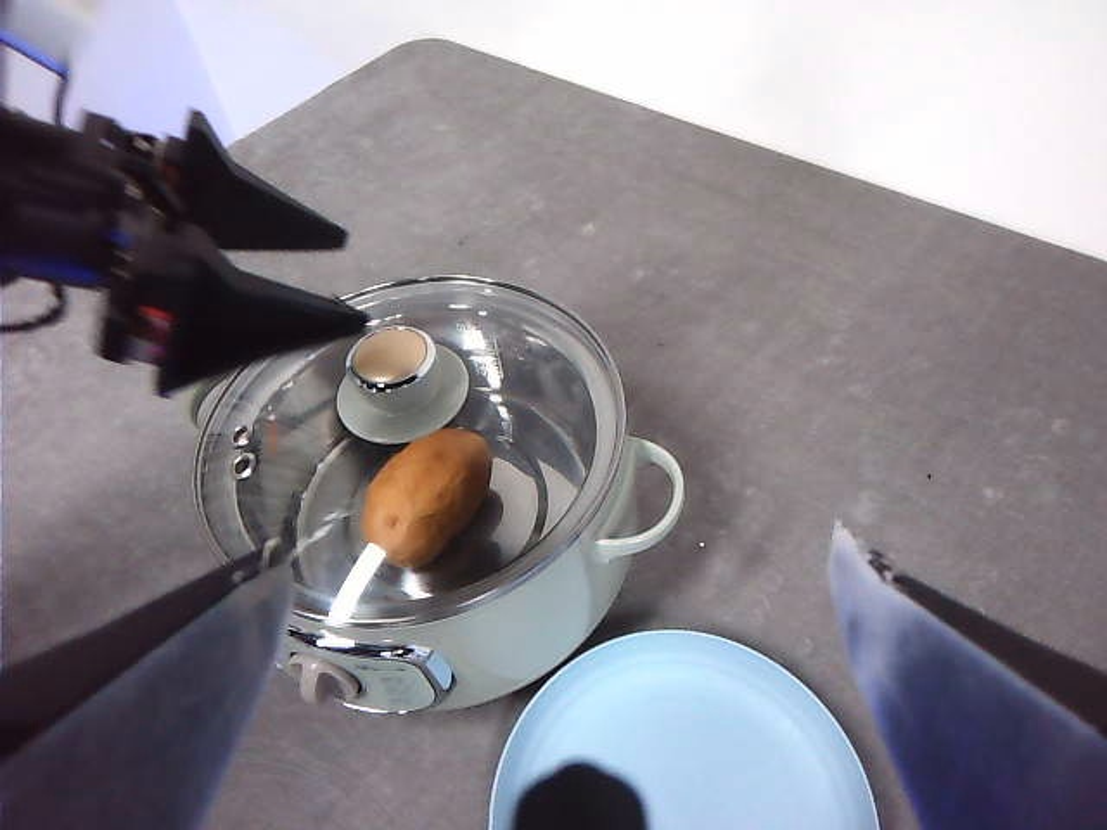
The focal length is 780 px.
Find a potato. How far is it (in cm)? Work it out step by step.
Pixel: (428, 491)
Endpoints: (379, 543), (480, 436)
Span in pixels = √((480 − 379)² + (543 − 436)²) = 147 px
Actual span ≈ 8.7 cm
Distance = focal length × actual span / span in pixels = 780 × 8.7 / 147 = 46.2 cm
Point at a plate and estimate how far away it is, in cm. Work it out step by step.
Pixel: (689, 716)
Endpoints: (512, 730), (841, 730)
Span in pixels = 841 − 512 = 329 px
Actual span ≈ 18.1 cm
Distance = focal length × actual span / span in pixels = 780 × 18.1 / 329 = 42.9 cm
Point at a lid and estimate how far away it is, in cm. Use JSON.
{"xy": [282, 471], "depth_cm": 48.3}
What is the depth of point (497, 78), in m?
0.932
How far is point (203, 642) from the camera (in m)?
0.096
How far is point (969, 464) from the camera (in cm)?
55.0
